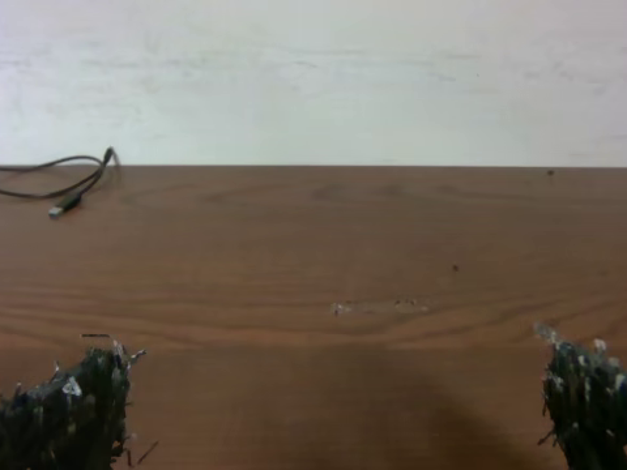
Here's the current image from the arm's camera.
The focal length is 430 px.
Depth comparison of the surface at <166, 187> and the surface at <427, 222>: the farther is the surface at <166, 187>.
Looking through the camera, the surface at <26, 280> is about three hundred ninety-seven millimetres away.
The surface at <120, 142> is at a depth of six hundred six millimetres.
